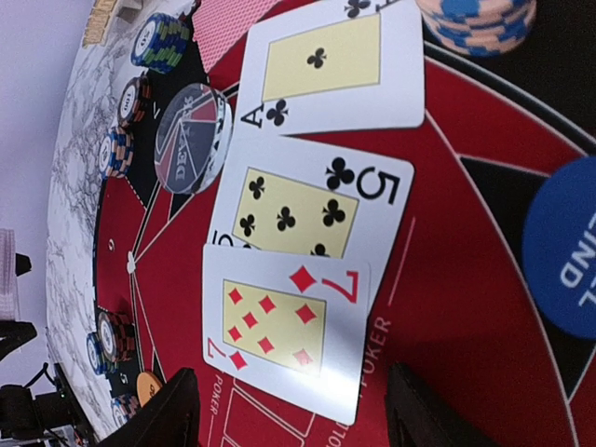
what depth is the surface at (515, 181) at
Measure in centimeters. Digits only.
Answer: 7
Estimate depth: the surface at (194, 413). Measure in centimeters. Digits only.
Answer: 9
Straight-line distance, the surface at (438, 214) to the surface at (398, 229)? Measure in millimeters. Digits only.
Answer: 14
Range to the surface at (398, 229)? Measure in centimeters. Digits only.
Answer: 10
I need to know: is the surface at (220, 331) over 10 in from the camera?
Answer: no
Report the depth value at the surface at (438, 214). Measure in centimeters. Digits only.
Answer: 9
